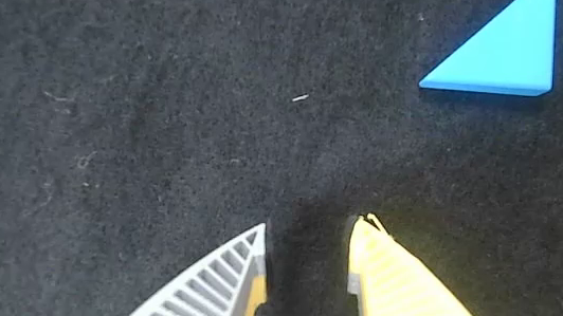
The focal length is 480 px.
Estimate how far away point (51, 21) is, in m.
0.13
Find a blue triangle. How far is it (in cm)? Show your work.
Location: (510, 50)
Edge pixels: (485, 24), (545, 93)
Size in the image = √((545 - 485)² + (93 - 24)²) = 91 px
Real size ≈ 2.4 cm
Distance from the camera = focal length × real size / size in the image = 480 × 2.4 / 91 = 12.7 cm
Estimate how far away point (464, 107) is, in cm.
13.5
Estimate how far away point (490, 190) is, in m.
0.14
